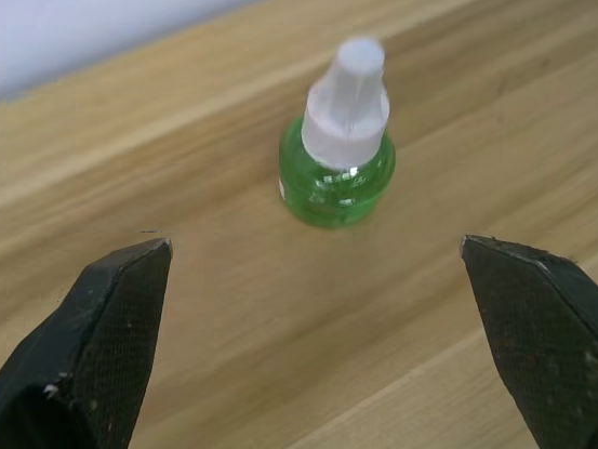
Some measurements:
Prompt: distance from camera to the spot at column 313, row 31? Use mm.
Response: 225 mm.

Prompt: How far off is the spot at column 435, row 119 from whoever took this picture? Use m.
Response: 0.203 m.

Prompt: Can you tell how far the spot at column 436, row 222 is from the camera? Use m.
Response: 0.181 m.

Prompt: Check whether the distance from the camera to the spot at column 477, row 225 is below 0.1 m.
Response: No.

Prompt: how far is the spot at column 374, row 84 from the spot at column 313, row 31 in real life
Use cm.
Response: 12.8 cm.

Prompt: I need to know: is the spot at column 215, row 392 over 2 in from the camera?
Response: Yes.

